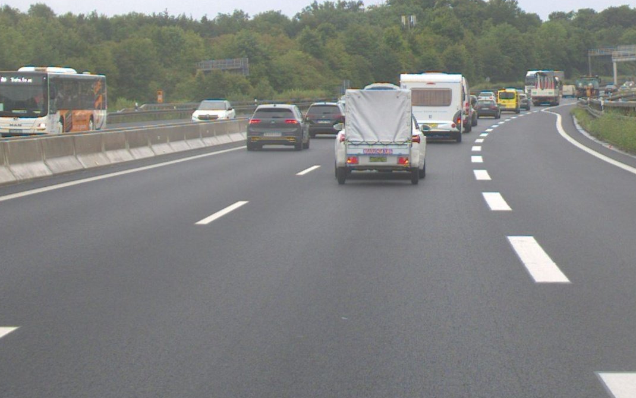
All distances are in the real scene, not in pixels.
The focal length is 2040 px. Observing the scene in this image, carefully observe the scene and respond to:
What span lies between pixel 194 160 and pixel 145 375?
1616 inches

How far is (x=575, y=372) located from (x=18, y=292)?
6.46m

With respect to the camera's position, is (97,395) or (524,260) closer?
(97,395)

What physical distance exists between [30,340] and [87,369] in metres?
1.47

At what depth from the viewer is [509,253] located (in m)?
20.7

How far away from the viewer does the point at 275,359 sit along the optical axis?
40.5 ft

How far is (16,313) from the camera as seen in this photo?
15179mm

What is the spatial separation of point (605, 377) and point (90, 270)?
8145 mm

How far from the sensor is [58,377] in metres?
11.5

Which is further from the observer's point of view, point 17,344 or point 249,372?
point 17,344

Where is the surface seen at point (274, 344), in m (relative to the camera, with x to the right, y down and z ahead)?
(-0.28, 0.92, 13.01)

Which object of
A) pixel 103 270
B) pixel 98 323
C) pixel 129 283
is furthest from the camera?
pixel 103 270

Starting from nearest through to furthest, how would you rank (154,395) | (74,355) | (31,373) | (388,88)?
(154,395) < (31,373) < (74,355) < (388,88)

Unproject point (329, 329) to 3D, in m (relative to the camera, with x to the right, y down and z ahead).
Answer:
(0.08, 0.89, 14.08)

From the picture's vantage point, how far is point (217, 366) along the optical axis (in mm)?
11974

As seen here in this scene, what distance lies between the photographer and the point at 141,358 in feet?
40.5

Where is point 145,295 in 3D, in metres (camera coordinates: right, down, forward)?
(-1.37, 0.76, 16.26)

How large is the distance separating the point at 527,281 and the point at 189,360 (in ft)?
20.4

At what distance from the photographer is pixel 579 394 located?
10.9m

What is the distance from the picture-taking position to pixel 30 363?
12.1 meters

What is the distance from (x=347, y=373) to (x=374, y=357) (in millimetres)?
867

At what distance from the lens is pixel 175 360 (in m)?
12.3

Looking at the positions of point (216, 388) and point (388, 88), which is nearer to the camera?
point (216, 388)
